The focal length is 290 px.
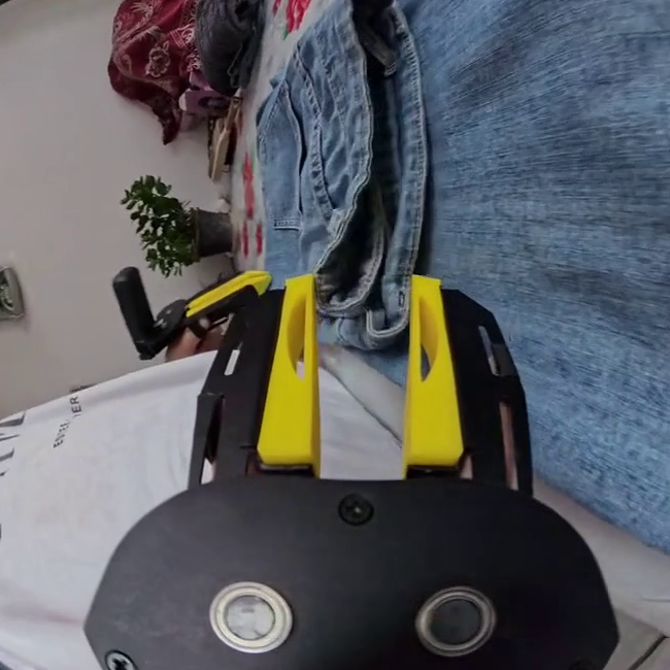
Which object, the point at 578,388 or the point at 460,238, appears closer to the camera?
the point at 578,388

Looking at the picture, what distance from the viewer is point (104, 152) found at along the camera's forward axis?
106.4 cm

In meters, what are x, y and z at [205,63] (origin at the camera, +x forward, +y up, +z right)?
(0.527, 0.733, -0.380)

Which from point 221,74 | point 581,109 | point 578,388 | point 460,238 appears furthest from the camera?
point 221,74

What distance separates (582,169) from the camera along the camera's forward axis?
67 mm

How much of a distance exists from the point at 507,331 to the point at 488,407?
7.4 centimetres

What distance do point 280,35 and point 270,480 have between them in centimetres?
64.5

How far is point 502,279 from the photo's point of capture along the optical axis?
4.80 inches

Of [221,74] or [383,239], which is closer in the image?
[383,239]

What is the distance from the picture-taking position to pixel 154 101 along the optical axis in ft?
3.378

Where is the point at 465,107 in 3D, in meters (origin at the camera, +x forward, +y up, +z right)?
(0.103, 0.108, 0.064)

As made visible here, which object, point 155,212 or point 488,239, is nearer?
point 488,239

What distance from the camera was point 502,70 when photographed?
0.075 metres

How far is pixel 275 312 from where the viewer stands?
101mm

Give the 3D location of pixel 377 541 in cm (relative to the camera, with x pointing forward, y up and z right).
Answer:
(4.5, -3.7, 0.7)

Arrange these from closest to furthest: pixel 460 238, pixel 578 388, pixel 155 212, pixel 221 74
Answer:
pixel 578 388, pixel 460 238, pixel 221 74, pixel 155 212

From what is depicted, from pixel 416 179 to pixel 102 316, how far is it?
1792mm

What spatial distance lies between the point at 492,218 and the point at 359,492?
12.7 centimetres

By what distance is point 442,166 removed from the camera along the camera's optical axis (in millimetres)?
133

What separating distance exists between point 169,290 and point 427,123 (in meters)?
1.609

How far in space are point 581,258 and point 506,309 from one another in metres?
0.046

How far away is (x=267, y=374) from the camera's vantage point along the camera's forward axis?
3.24 inches

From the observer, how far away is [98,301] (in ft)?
4.240
